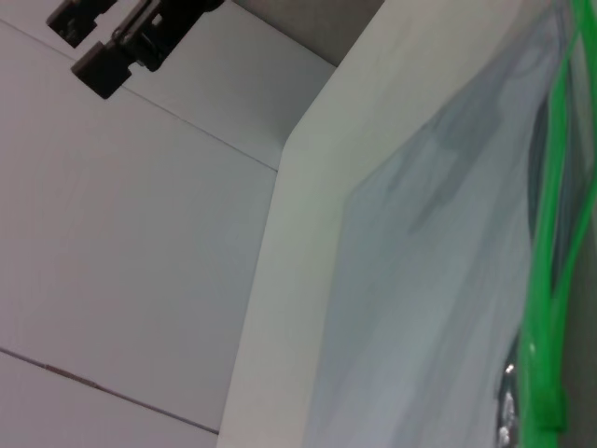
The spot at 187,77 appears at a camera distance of 814 mm.
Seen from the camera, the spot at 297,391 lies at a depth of 402 mm.
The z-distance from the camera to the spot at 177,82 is 795 mm.
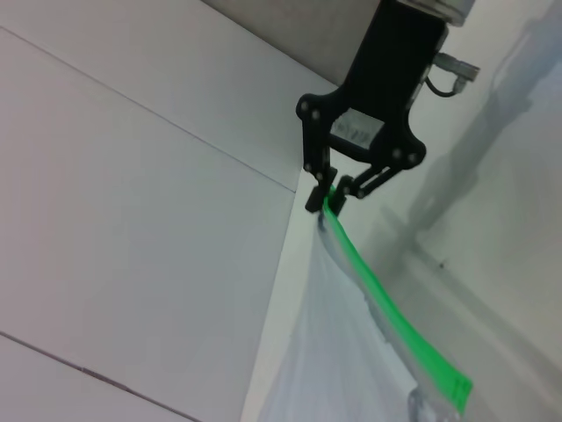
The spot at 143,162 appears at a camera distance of 690 mm.
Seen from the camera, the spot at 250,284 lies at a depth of 647 mm.
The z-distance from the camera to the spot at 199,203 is 693 mm.
